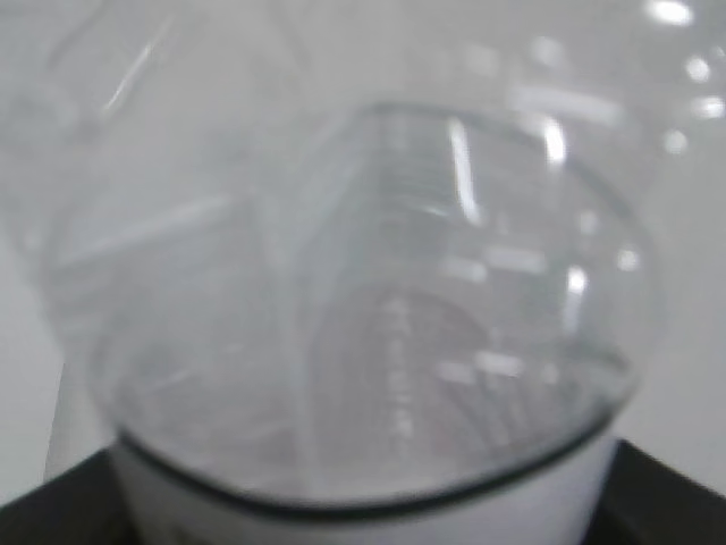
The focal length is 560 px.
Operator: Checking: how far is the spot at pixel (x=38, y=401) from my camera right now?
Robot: 15.3 inches or so.
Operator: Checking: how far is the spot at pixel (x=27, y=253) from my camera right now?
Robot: 14.4 inches or so.
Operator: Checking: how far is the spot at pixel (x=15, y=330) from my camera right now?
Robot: 14.5 inches or so.
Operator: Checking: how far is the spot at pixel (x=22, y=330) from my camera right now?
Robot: 14.8 inches or so.
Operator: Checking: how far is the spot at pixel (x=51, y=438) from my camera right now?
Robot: 15.7 inches or so.
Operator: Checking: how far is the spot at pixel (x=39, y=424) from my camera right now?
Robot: 15.4 inches or so.
